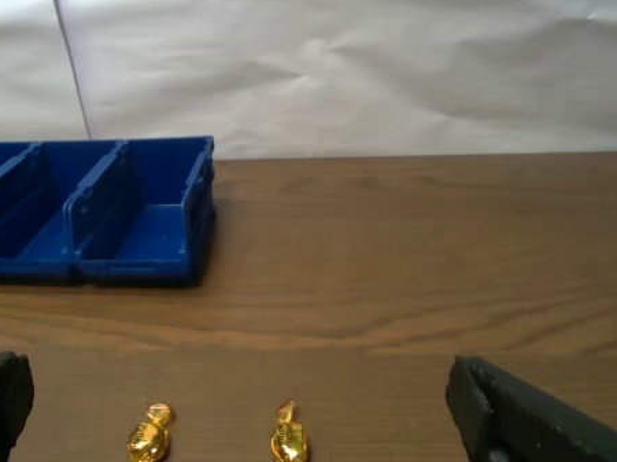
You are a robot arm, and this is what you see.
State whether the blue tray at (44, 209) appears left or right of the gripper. left
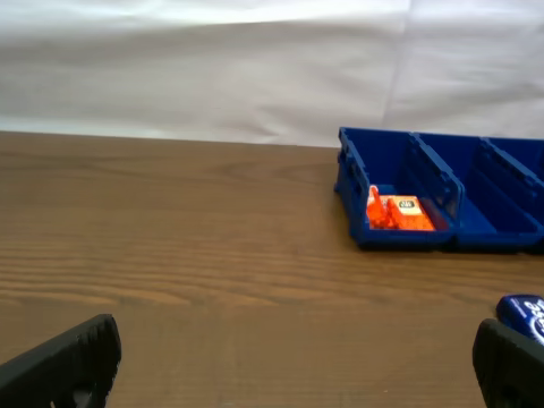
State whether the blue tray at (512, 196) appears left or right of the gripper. right
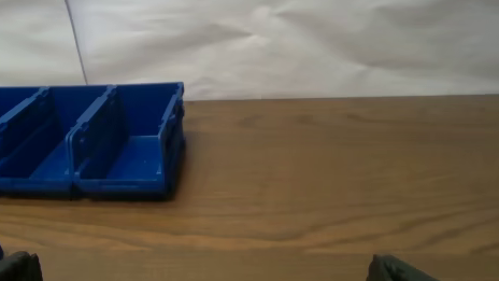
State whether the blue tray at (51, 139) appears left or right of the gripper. left
